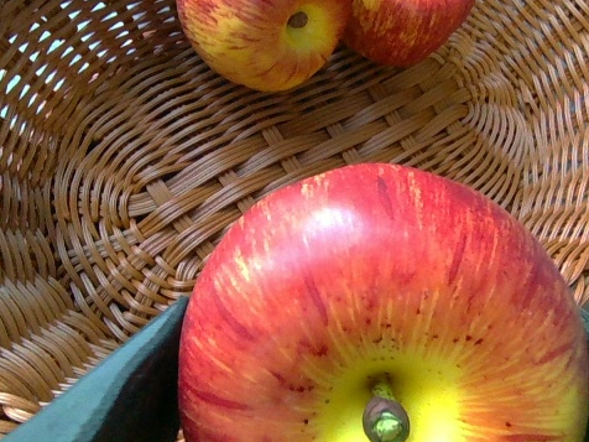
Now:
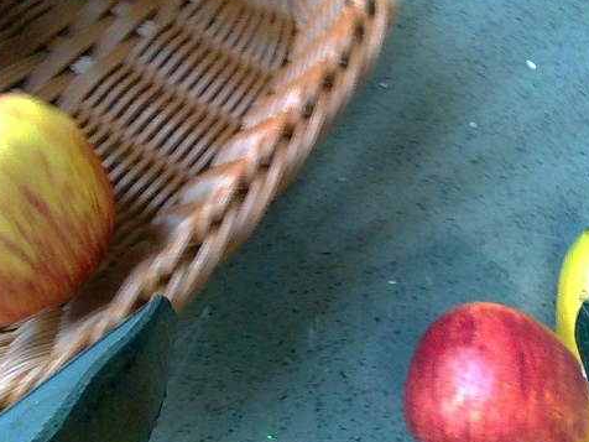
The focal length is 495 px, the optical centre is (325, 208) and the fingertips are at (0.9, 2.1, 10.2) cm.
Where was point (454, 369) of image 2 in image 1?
out of view
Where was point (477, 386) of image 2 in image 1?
out of view
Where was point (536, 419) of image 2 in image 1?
out of view
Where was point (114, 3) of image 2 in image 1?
[389, 112]
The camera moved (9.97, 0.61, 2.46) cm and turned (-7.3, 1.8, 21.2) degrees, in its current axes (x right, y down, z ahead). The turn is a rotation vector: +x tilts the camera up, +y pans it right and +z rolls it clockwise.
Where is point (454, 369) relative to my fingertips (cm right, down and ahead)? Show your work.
Match in image 1: out of view, so can't triangulate
Depth ≈ 18.5 cm
Right of the camera = (x - centre x) * depth / focal length = (454 - 325) * 18.5 / 495 = 4.8 cm
Down from the camera = (y - centre y) * depth / focal length = (369 - 208) * 18.5 / 495 = 6.0 cm
Offset = (right, down, depth) - fingertips = (4.8, 6.0, 18.5) - (0.9, 2.1, 10.2) = (3.9, 3.9, 8.3) cm
Would closing now pinch that exact spot? no
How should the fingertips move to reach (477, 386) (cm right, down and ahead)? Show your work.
Match in image 1: out of view, so can't triangulate
Depth ≈ 17.8 cm
Right of the camera = (x - centre x) * depth / focal length = (477 - 325) * 17.8 / 495 = 5.5 cm
Down from the camera = (y - centre y) * depth / focal length = (386 - 208) * 17.8 / 495 = 6.4 cm
Offset = (right, down, depth) - fingertips = (5.5, 6.4, 17.8) - (0.9, 2.1, 10.2) = (4.6, 4.3, 7.6) cm
Would closing now pinch that exact spot? no
